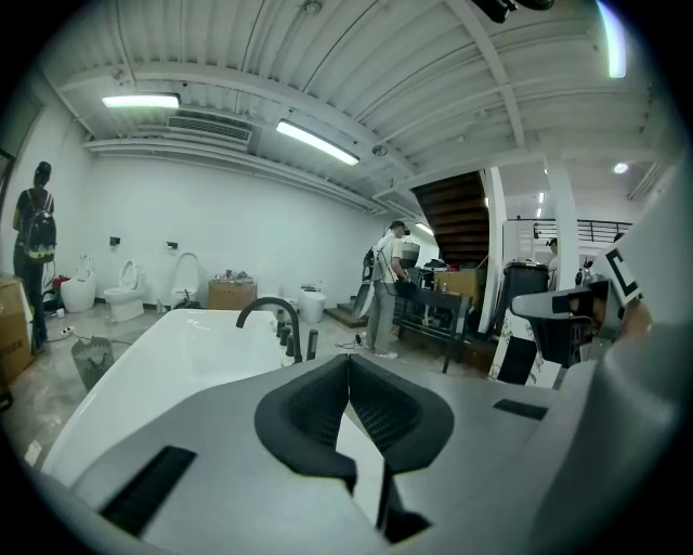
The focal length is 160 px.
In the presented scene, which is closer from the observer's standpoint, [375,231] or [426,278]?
[426,278]

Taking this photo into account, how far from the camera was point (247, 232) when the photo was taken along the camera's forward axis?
3.366 metres

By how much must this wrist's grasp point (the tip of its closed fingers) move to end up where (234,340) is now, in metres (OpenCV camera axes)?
(-0.880, 0.451, 0.912)

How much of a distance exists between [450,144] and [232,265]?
5.236 meters

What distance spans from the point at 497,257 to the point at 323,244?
4.102m

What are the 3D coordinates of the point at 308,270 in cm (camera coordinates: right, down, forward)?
(-115.7, -7.5, 428.4)

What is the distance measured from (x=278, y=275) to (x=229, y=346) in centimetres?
305.9

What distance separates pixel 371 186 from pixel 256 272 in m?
3.949

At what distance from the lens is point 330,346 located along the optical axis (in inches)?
104.95

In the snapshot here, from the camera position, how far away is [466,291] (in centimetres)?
250.8

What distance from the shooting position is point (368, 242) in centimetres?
543.9

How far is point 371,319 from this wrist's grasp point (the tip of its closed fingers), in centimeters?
262.2

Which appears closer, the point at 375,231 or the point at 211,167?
the point at 211,167

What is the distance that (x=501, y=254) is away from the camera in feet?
8.912

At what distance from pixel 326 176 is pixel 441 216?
136.86 inches

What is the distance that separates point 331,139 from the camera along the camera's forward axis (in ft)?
9.176

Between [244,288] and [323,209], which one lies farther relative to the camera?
[323,209]

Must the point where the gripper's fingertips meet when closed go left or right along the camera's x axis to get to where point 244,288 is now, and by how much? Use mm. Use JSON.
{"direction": "left", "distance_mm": 1796}

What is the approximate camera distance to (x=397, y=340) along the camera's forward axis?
10.294 ft

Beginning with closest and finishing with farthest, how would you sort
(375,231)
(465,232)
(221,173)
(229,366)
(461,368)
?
(229,366), (461,368), (221,173), (465,232), (375,231)

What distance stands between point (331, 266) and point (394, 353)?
3.004m

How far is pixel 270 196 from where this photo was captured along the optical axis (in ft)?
11.826

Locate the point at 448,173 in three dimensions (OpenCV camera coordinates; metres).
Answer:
(2.099, -2.147, 2.934)

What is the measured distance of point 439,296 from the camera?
2.191 meters

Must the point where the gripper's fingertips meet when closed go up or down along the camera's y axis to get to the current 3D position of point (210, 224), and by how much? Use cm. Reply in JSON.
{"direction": "up", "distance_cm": 111.0}

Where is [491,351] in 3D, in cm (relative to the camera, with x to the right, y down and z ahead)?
(218.0, 123.1, 196.8)

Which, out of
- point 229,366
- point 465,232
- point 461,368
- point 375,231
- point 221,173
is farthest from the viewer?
point 375,231
